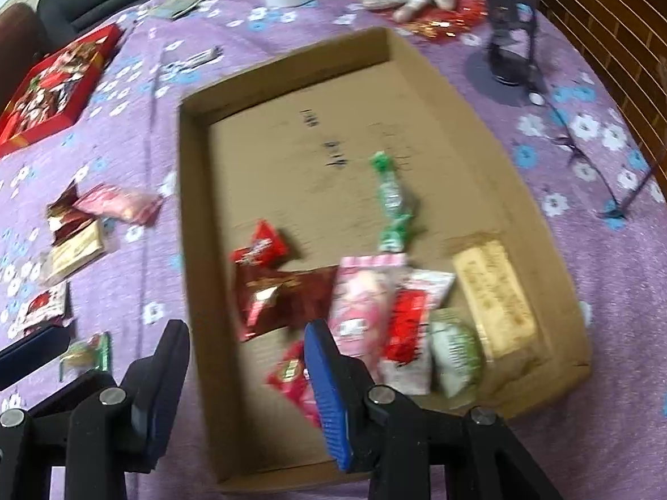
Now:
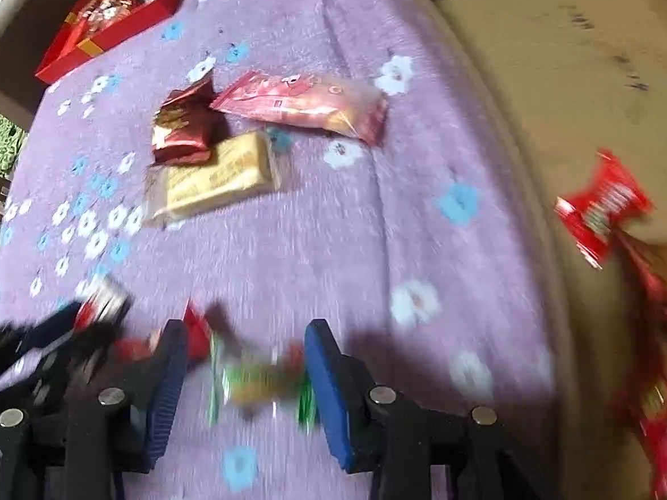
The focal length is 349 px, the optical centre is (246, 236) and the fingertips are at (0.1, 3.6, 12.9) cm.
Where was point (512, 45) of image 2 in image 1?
[243, 155]
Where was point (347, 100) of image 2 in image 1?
[132, 202]
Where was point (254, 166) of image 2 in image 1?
[95, 241]
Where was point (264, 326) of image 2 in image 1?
[89, 329]
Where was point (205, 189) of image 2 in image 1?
[72, 257]
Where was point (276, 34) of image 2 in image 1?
[122, 153]
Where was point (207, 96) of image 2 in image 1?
[74, 198]
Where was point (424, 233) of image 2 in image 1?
[162, 276]
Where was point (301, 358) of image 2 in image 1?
[99, 341]
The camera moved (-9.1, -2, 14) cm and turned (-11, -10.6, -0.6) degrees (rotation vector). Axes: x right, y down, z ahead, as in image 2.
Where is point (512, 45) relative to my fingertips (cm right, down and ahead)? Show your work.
Same point in image 1: (243, 155)
Lens distortion: too large to triangulate
Depth: about 12.3 cm
Right of the camera: about 14.0 cm
Down from the camera: about -10.1 cm
From the fingertips = (right, down, depth) - fingertips = (14.0, -10.1, 12.3) - (0.1, 3.6, 12.9) = (13.9, -13.7, -0.6) cm
Between the fingers? no
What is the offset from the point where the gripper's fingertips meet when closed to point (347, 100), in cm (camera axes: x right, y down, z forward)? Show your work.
Same point in image 1: (132, 202)
Lens distortion: too large to triangulate
Depth: about 15.1 cm
Right of the camera: about 4.8 cm
Down from the camera: about -6.4 cm
From the fingertips = (right, down, depth) - fingertips = (4.8, -6.4, 15.1) - (0.1, 3.6, 12.9) = (4.7, -10.0, 2.2) cm
Between the fingers? no
